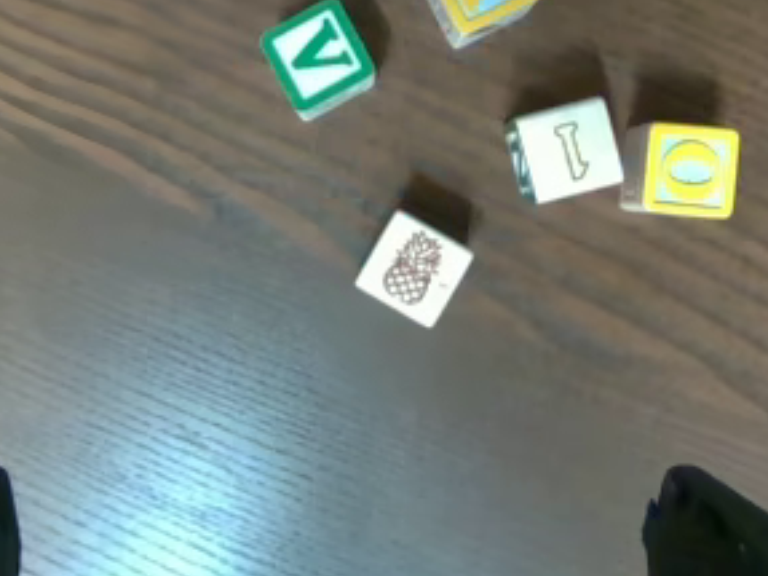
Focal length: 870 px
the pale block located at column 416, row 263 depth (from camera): 29.3 cm
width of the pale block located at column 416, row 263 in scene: 3.0 cm
